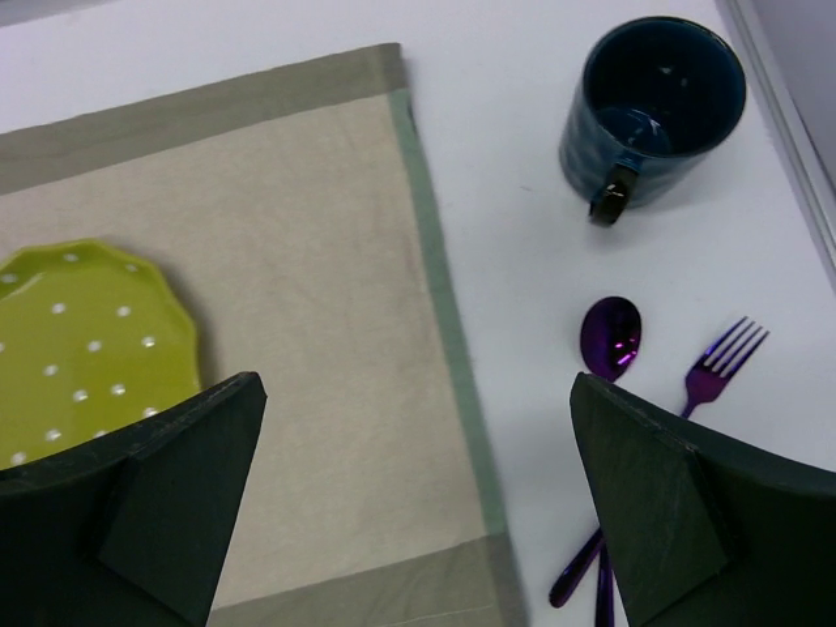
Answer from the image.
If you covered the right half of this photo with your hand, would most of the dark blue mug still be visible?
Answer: No.
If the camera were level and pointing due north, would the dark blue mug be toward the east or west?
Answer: East.
